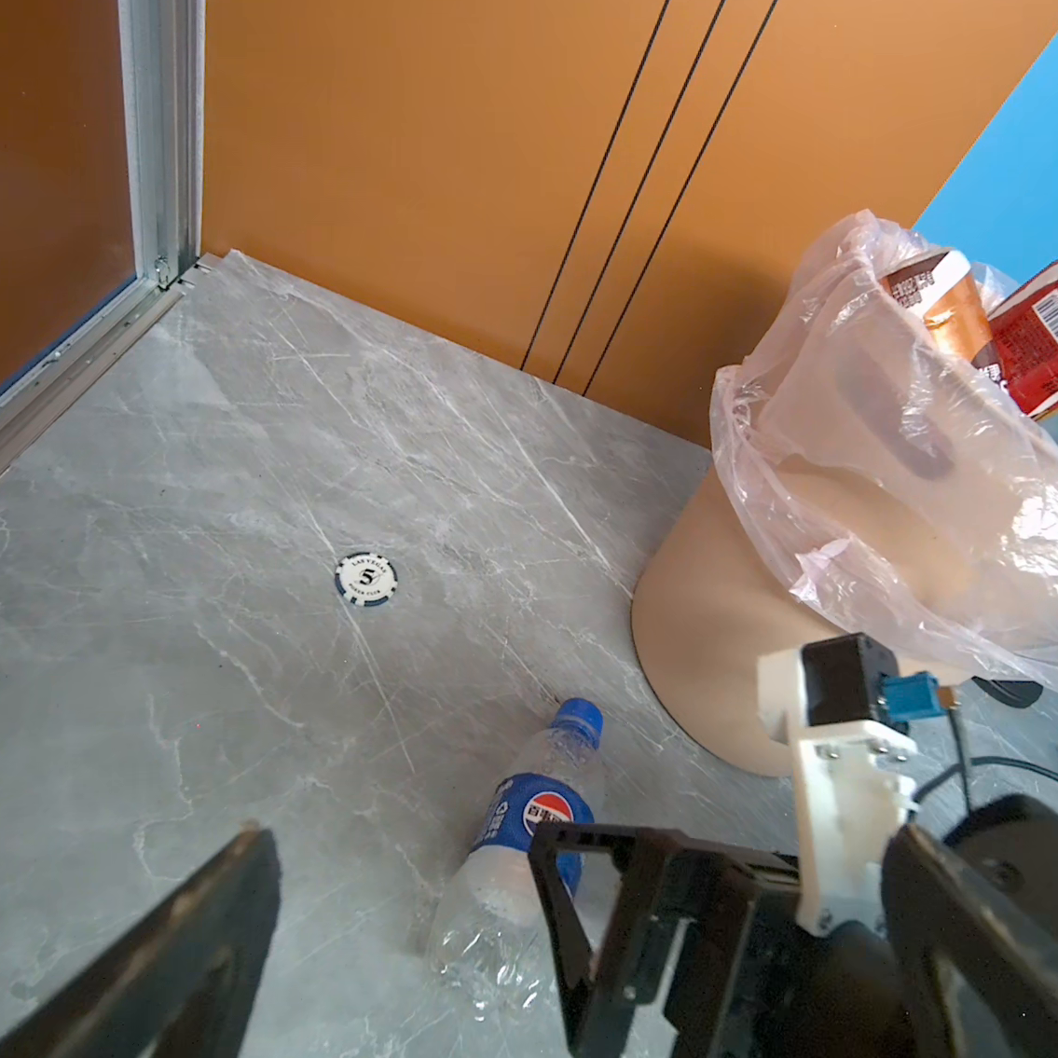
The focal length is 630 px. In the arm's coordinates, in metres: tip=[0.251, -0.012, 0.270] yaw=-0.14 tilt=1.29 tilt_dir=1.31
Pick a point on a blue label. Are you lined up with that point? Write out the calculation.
Blue label: at (533, 799)
Spot straight below the gripper: below the picture
Offset right in the picture ~ 0.068 m
Offset up in the picture ~ 0.099 m
Picture right, in the arm's axes = (cos(yaw), sin(yaw)) = (cos(-0.14), sin(-0.14)) = (0.990, -0.140)
Picture up, in the arm's axes = (-sin(yaw), cos(yaw)) = (0.140, 0.990)
Move = offset right * picture right + offset up * picture up = 0.068 * (0.990, -0.140) + 0.099 * (0.140, 0.990) = (0.081, 0.088) m
Goal = tip + move = (0.251, -0.012) + (0.081, 0.088) = (0.332, 0.076) m
Distance to move = sqrt(0.081**2 + 0.088**2) = 0.120 m
Lined up (within 0.02 m)? 0.120 >= 0.02, so no
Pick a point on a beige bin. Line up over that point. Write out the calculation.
Beige bin: at (713, 612)
Spot straight below the gripper: below the picture
Offset right in the picture ~ 0.168 m
Offset up in the picture ~ 0.208 m
Picture right, in the arm's axes = (cos(yaw), sin(yaw)) = (cos(-0.14), sin(-0.14)) = (0.990, -0.140)
Picture up, in the arm's axes = (-sin(yaw), cos(yaw)) = (0.140, 0.990)
Move = offset right * picture right + offset up * picture up = 0.168 * (0.990, -0.140) + 0.208 * (0.140, 0.990) = (0.195, 0.182) m
Goal = tip + move = (0.251, -0.012) + (0.195, 0.182) = (0.446, 0.170) m
Distance to move = sqrt(0.195**2 + 0.182**2) = 0.267 m
Lined up to begin with (within 0.02 m)? 0.267 >= 0.02, so no
